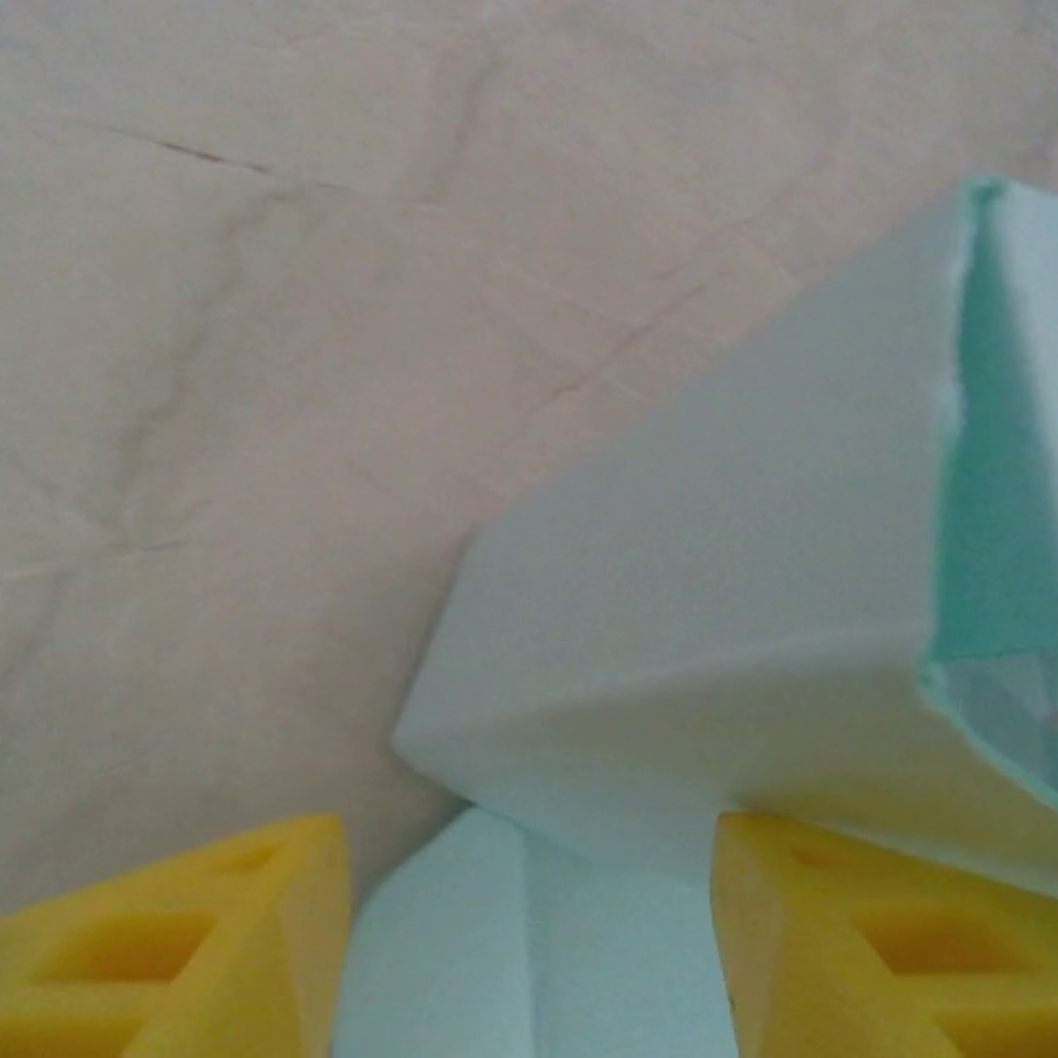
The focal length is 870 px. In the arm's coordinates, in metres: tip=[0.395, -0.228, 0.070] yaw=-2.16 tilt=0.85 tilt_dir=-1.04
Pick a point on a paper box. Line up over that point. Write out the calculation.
Paper box: pixel (955, 419)
Spot straight below the gripper: (390, 837)
Error right in the picture ≈ 0.012 m
Error up in the picture ≈ 0.033 m
Picture right, in the arm's axes = (cos(yaw), sin(yaw)) = (cos(-2.16), sin(-2.16)) = (-0.556, -0.831)
Picture up, in the arm's axes = (-sin(yaw), cos(yaw)) = (0.831, -0.556)
Move = error right × picture right + error up × picture up = 0.012 × (-0.556, -0.831) + 0.033 × (0.831, -0.556) = (0.021, -0.028) m
Goal = tip + move = (0.395, -0.228) + (0.021, -0.028) = (0.416, -0.256) m
Length of the move = √(0.021² + (-0.028)²) = 0.035 m
Lined up already (within 0.02 m)? 0.035 ≥ 0.02, so no
